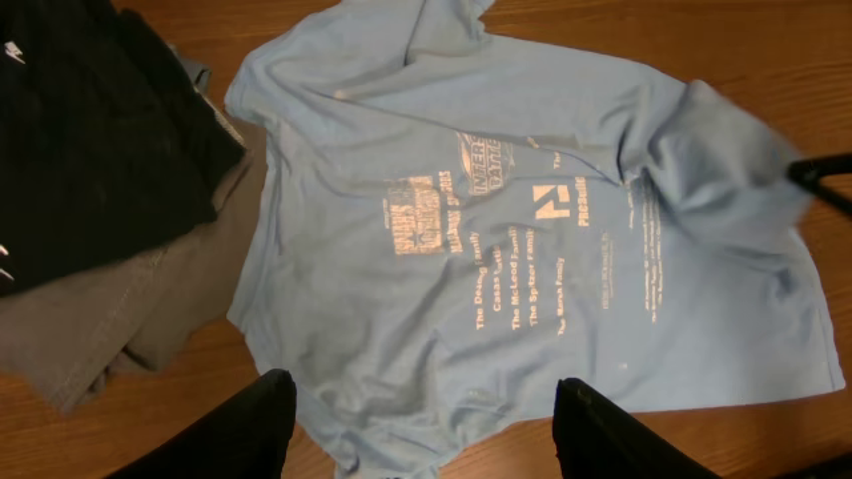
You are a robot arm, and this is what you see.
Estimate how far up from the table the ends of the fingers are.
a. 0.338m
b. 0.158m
a. 0.338m

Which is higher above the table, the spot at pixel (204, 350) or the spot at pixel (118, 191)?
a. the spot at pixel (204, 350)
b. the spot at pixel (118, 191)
b. the spot at pixel (118, 191)

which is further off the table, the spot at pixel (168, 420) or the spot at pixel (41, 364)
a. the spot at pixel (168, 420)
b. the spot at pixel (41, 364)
b. the spot at pixel (41, 364)

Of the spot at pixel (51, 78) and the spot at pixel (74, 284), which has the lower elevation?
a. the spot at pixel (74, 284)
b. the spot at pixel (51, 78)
a. the spot at pixel (74, 284)

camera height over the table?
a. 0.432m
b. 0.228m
a. 0.432m

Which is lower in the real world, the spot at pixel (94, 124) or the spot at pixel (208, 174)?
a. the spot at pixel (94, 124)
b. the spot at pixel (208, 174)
b. the spot at pixel (208, 174)

